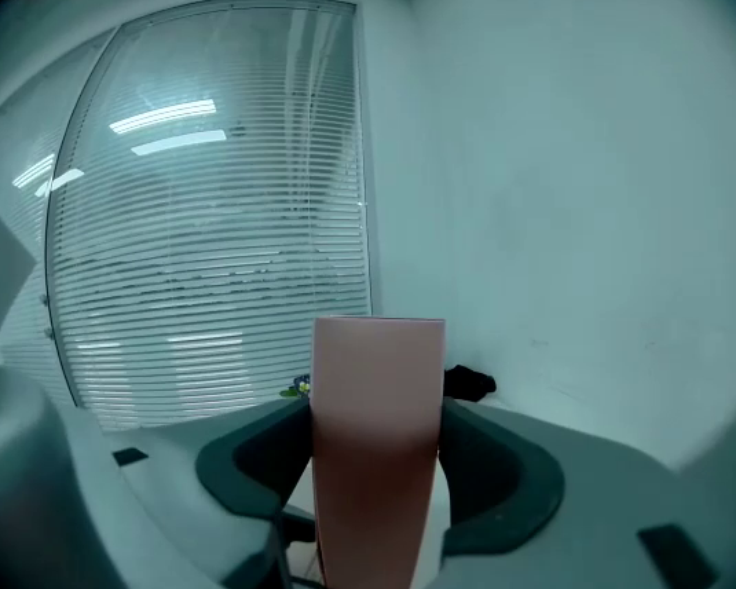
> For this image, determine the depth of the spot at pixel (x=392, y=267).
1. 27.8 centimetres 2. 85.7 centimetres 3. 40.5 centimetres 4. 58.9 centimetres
4.
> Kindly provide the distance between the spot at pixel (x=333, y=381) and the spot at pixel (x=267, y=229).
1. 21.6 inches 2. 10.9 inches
1.
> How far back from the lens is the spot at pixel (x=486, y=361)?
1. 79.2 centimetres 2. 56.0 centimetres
2.
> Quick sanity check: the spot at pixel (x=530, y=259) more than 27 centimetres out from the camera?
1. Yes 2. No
1.
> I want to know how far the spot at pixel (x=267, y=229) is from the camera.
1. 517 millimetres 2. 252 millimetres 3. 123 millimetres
1.
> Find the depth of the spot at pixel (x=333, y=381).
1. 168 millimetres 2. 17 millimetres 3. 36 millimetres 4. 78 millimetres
4.
